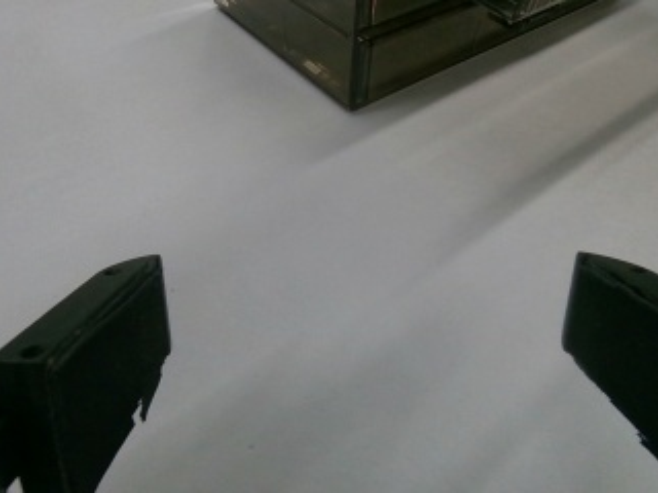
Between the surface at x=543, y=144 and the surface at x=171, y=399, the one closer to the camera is the surface at x=171, y=399.
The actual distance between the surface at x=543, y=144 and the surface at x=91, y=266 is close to nineteen centimetres.
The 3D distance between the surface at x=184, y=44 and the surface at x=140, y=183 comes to eleven centimetres.
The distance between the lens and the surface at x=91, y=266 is sixteen centimetres.
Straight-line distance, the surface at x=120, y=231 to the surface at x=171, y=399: seven centimetres.
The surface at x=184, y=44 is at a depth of twenty-five centimetres.
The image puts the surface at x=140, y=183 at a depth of eighteen centimetres.
